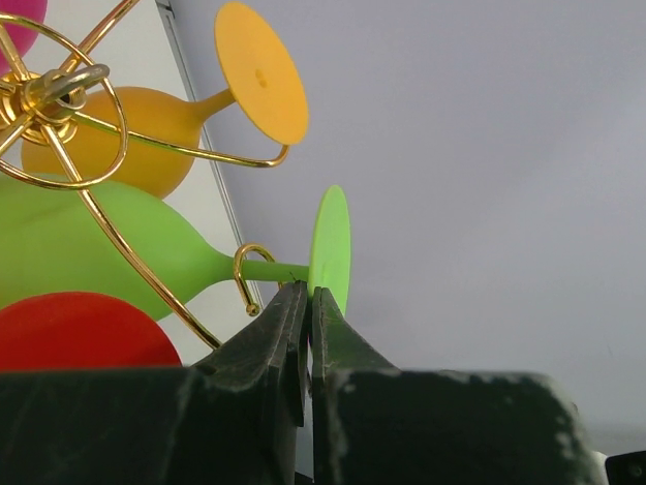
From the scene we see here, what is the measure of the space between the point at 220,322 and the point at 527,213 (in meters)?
0.509

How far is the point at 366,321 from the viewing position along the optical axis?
30.02 inches

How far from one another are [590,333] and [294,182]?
55.7cm

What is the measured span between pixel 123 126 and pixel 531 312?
2.257 feet

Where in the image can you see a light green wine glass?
(83, 243)

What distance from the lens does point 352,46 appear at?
0.629m

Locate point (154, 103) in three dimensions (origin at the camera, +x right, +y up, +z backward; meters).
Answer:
(-0.096, 0.079, -0.230)

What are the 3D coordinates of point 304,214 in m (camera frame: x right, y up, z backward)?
(-0.033, 0.050, -0.733)

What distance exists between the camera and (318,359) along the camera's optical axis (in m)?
0.081

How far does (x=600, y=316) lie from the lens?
0.640 metres

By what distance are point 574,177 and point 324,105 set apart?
40.0 centimetres

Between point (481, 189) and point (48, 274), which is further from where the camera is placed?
point (481, 189)

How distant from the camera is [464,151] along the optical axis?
0.624 m

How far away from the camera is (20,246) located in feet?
0.456

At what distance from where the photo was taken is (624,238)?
598 millimetres

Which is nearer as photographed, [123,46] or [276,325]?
[276,325]

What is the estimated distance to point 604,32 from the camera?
0.530m

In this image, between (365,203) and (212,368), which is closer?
(212,368)
